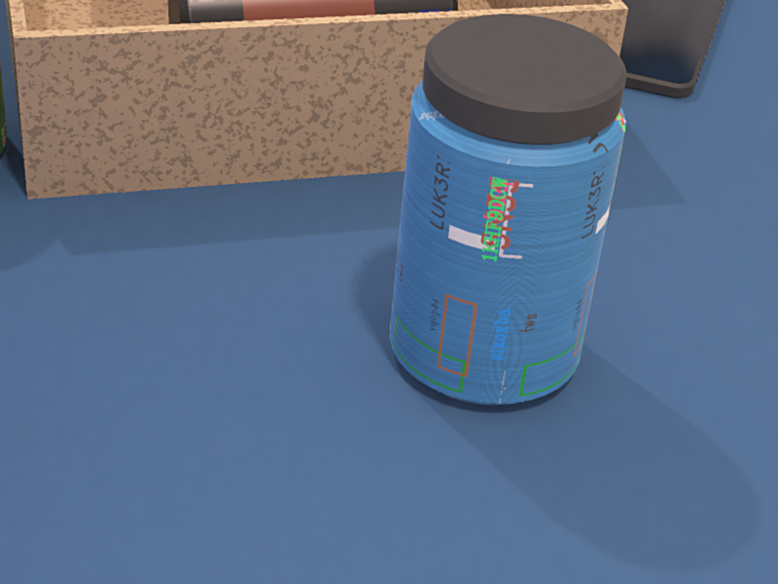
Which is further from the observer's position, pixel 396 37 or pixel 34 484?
pixel 396 37

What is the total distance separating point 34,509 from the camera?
469 millimetres

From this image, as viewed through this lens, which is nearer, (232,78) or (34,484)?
(34,484)

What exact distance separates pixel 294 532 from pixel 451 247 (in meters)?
0.107

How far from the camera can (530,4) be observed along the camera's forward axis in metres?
0.730

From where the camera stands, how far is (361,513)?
18.84 inches

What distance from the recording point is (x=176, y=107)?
603 mm

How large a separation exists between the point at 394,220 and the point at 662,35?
228 millimetres

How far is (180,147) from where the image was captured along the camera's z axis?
0.615 meters

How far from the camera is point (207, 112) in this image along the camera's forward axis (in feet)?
1.995

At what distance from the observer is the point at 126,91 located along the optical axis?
0.593 m

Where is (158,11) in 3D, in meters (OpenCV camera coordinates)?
(-0.120, -0.146, 0.754)

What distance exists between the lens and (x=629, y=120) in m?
0.705

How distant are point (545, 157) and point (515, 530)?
123 mm

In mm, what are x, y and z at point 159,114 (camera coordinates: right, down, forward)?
(-96, -74, 603)

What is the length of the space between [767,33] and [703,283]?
25.2 cm

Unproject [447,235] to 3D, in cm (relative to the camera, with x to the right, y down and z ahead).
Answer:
(2.0, -1.9, 48.4)

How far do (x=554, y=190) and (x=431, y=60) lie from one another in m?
0.058

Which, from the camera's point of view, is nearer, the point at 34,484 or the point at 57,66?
the point at 34,484

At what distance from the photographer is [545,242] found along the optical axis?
0.479 m
